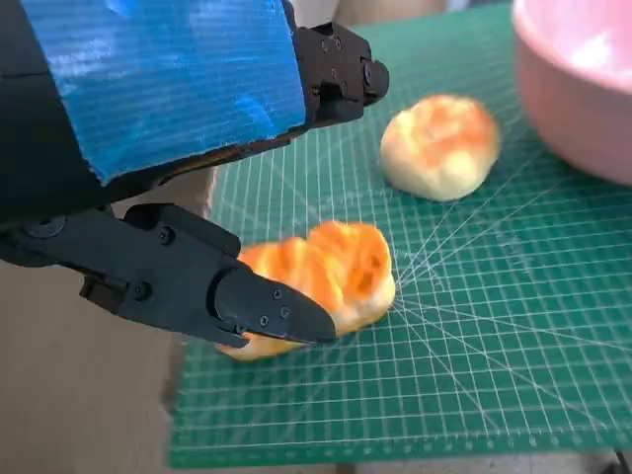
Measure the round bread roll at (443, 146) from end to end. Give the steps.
Physical size: about 7.5 cm
Endpoints: (385, 132), (495, 160)
Size in pixels = sqrt((495 - 385)^2 + (160 - 132)^2) = 114 px
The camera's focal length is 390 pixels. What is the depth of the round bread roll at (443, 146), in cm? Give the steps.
Depth = focal length * physical size / size in pixels = 390 * 7.5 / 114 = 25.7 cm
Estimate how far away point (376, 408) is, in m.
0.198
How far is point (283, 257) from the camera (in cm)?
20.6
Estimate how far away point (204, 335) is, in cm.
9.4
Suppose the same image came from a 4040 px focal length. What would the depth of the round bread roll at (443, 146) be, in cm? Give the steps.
Depth = focal length * physical size / size in pixels = 4040 * 7.5 / 114 = 265.8 cm
